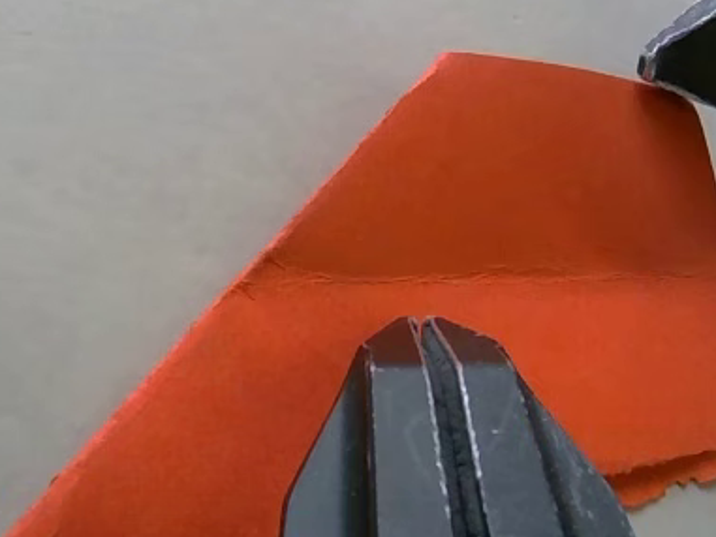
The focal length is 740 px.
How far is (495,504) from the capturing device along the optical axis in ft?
0.20

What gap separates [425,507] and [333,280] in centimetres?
5.3

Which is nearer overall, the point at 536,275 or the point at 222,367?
the point at 222,367

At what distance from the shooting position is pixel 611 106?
0.507ft

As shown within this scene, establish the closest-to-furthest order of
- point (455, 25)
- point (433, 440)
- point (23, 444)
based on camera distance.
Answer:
point (433, 440) → point (23, 444) → point (455, 25)

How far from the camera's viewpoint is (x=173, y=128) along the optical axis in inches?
5.18

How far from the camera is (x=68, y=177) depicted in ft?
0.38

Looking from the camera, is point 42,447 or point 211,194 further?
point 211,194

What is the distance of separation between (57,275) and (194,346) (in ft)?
0.09

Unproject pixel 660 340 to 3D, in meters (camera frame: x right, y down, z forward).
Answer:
(0.056, 0.013, 0.135)

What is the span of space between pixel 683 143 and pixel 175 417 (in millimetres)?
130

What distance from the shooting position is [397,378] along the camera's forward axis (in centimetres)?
7.6

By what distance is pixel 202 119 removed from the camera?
0.14 meters

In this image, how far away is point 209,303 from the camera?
115 millimetres

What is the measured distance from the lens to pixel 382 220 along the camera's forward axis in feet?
0.38

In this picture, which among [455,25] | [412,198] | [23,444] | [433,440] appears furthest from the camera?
[455,25]

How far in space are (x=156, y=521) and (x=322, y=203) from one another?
0.05m

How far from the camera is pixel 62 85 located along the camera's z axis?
0.417 feet

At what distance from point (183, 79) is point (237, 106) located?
0.43 inches

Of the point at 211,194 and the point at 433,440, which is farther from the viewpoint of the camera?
the point at 211,194

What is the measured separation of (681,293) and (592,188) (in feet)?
0.09

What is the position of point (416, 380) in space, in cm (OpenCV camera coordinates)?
(0.6, 1.1, 7.5)

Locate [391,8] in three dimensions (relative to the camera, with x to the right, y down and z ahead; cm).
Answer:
(0.8, -6.4, 18.4)
